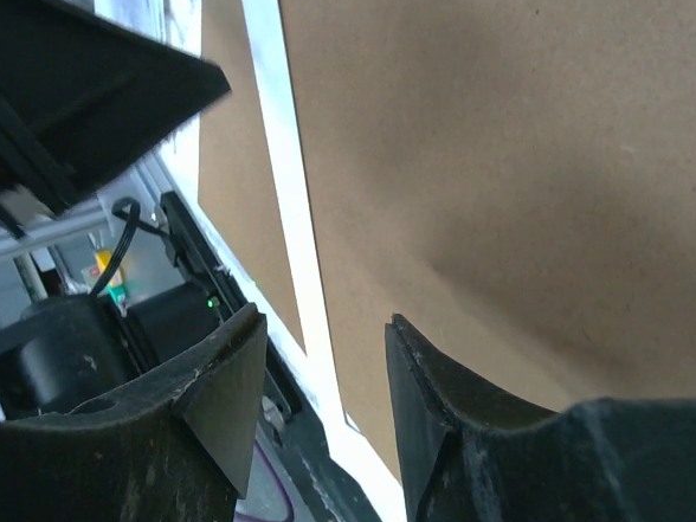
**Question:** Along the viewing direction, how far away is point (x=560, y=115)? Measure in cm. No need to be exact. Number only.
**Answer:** 11

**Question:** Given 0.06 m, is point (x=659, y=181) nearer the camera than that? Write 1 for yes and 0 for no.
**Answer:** 0

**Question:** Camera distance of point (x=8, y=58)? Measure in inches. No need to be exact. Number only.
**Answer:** 5

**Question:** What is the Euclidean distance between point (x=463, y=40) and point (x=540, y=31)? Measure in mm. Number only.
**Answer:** 21

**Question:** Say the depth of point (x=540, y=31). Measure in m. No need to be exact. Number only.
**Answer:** 0.10

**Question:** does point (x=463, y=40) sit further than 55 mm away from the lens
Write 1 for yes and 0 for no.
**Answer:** 1

